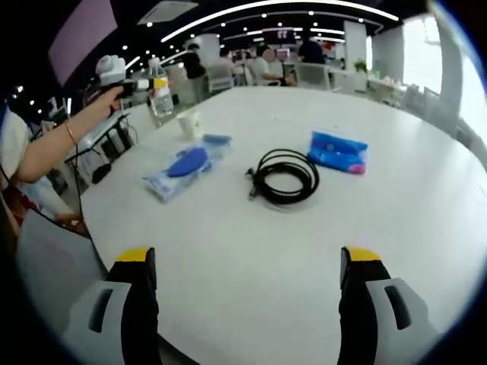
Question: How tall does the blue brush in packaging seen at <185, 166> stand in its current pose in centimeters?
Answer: 2.3cm

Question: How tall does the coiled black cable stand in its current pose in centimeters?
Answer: 1.7cm

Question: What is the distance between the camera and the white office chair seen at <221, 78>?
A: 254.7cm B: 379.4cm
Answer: A

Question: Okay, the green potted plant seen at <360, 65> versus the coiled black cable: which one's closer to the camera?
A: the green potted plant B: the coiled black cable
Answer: B

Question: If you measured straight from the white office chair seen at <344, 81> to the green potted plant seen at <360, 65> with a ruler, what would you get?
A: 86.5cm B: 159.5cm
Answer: A

